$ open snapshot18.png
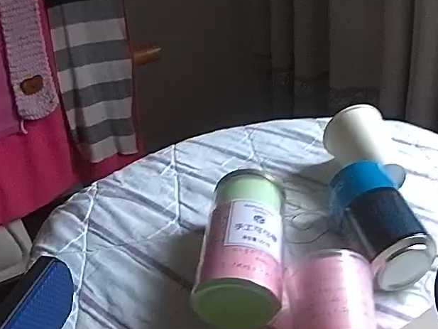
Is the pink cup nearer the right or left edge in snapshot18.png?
Right.
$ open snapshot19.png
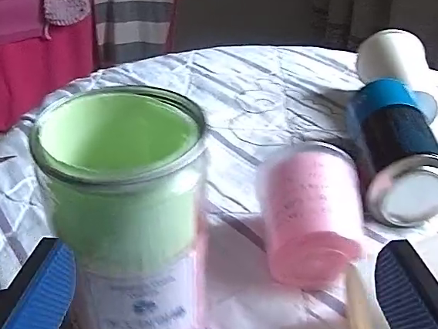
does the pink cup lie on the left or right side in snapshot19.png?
Right.
